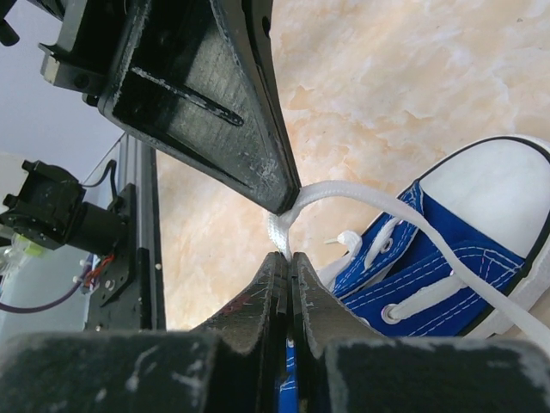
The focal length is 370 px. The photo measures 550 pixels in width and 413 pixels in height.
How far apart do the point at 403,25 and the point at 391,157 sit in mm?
138

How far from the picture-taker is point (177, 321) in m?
0.373

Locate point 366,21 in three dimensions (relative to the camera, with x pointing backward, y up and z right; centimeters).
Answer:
(-36.2, 18.3, 9.1)

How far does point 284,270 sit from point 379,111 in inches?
8.60

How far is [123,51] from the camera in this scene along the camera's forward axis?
0.147 meters

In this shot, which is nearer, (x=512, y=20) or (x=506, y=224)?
(x=506, y=224)

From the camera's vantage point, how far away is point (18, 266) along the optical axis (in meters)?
0.896

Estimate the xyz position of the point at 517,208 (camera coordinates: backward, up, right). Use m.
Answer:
(-0.155, -0.001, 0.106)

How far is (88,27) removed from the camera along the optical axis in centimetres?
14.6

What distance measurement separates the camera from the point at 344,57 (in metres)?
0.363

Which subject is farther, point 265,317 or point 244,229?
point 244,229

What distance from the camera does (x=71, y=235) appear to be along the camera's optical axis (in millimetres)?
488

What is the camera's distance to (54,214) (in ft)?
1.495

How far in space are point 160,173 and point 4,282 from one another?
26.88 inches

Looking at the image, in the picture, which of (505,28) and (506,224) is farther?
(505,28)

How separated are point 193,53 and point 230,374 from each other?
0.137 metres

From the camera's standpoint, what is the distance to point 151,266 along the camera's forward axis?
47.3cm

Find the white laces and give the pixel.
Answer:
[348,192]
